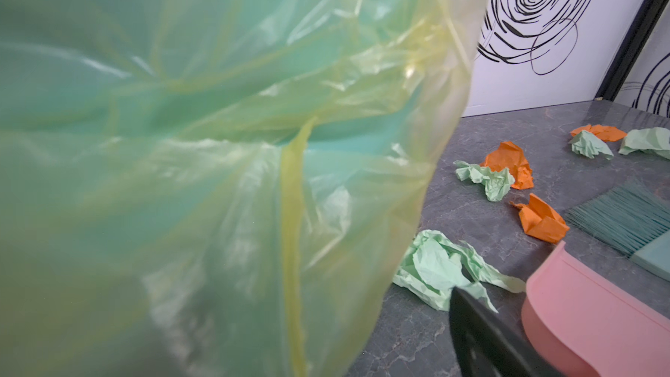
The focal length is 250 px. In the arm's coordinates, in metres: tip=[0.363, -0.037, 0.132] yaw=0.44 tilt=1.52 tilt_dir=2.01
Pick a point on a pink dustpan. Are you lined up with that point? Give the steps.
Pink dustpan: at (593, 331)
Spot straight below the gripper: below the image
Offset right in the image ≈ 0.213 m
Offset up in the image ≈ 0.054 m
Image right, in the arm's axes = (cos(yaw), sin(yaw)) = (cos(0.44), sin(0.44)) = (0.905, 0.426)
Image up, in the arm's axes = (-sin(yaw), cos(yaw)) = (-0.426, 0.905)
Move = offset right × image right + offset up × image up = 0.213 × (0.905, 0.426) + 0.054 × (-0.426, 0.905) = (0.170, 0.140) m
New position = tip + move = (0.363, -0.037) + (0.170, 0.140) = (0.533, 0.103) m
Distance to move = √(0.170² + 0.140²) = 0.220 m
Lined up (within 0.02 m)? 0.220 ≥ 0.02, so no
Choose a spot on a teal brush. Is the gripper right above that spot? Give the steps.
Teal brush: at (625, 217)
Spot straight below the gripper: below the image
Offset right in the image ≈ 0.362 m
Offset up in the image ≈ 0.175 m
Image right, in the arm's axes = (cos(yaw), sin(yaw)) = (cos(0.44), sin(0.44)) = (0.905, 0.426)
Image up, in the arm's axes = (-sin(yaw), cos(yaw)) = (-0.426, 0.905)
Move = offset right × image right + offset up × image up = 0.362 × (0.905, 0.426) + 0.175 × (-0.426, 0.905) = (0.253, 0.313) m
New position = tip + move = (0.363, -0.037) + (0.253, 0.313) = (0.616, 0.276) m
Distance to move = √(0.253² + 0.313²) = 0.402 m
Lined up (within 0.02 m)? 0.402 ≥ 0.02, so no
